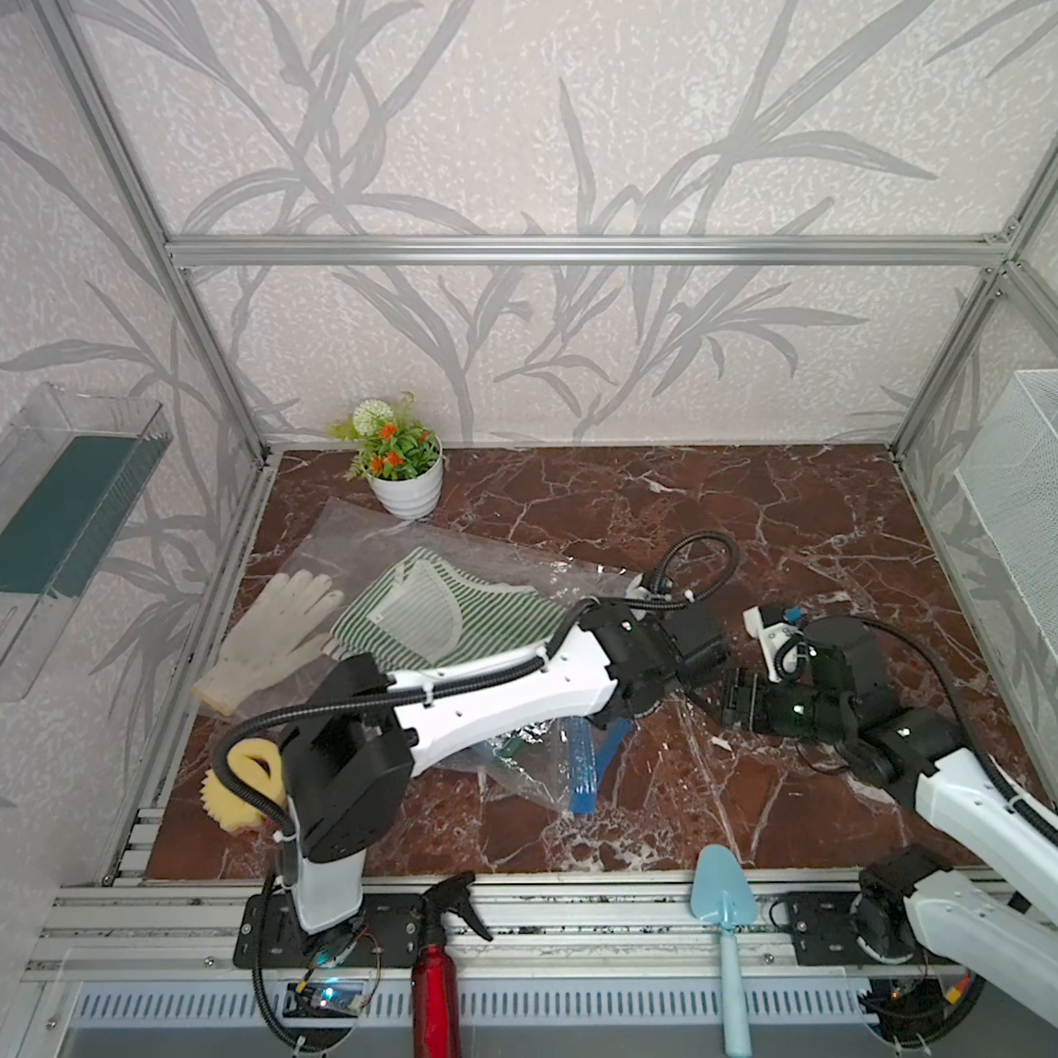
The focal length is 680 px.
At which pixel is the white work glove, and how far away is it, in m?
(291, 605), 1.016 m
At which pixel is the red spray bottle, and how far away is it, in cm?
(435, 983), 69.5 cm
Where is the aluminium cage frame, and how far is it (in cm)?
(75, 938), 76.3 cm
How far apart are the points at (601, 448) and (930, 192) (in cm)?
62.3
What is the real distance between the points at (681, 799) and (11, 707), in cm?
76.2
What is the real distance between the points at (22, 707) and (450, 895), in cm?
50.9
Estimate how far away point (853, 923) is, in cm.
74.8
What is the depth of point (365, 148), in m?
0.87
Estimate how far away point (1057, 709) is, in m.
0.92
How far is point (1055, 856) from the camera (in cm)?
47.9
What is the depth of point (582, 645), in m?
0.56
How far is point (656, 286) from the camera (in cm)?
103.2
